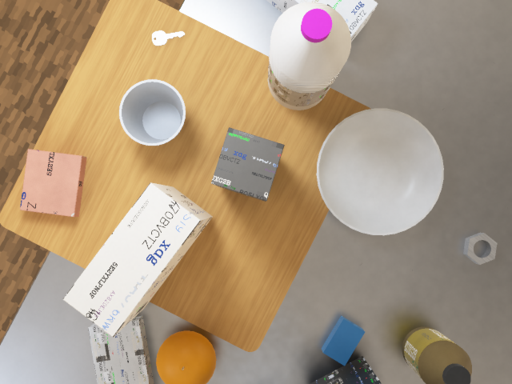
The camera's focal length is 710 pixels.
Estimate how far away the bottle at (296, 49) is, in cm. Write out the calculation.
Real size ≈ 8.4 cm
Opposite edges: (271, 34), (337, 75)
Size in pixels = √((337 - 271)² + (75 - 34)²) = 78 px
Distance from the camera = focal length × real size / size in pixels = 710 × 8.4 / 78 = 76.5 cm
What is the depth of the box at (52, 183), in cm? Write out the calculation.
Real size ≈ 8.4 cm
Opposite edges: (49, 213), (57, 152)
Size in pixels = √((57 - 49)² + (213 - 152)²) = 62 px
Distance from the camera = focal length × real size / size in pixels = 710 × 8.4 / 62 = 96.2 cm
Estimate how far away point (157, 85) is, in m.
0.925
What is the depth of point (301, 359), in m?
0.997
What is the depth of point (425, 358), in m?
0.878
